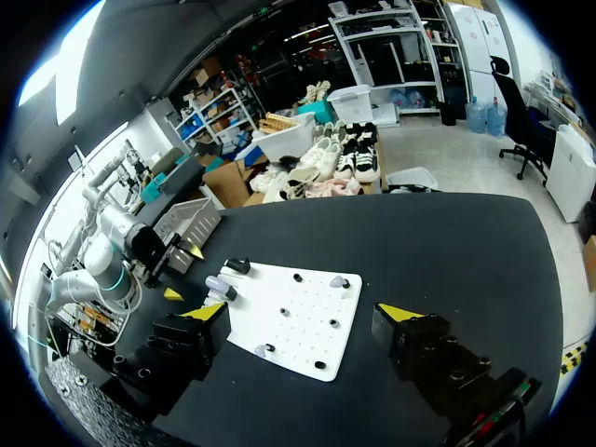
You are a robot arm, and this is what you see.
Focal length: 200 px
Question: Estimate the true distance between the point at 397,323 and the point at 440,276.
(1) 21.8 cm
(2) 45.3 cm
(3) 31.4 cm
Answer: 1

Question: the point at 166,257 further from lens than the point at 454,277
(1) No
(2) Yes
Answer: 2

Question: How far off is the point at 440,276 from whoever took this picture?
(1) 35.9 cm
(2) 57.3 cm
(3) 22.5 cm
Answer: 3

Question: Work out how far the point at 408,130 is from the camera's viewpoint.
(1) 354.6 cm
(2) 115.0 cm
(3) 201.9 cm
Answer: 3

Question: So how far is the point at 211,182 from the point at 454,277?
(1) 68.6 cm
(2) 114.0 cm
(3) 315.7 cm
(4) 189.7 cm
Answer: 4

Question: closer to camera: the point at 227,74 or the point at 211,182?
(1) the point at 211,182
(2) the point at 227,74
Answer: 1

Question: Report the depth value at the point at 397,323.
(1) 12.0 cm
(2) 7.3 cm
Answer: 2

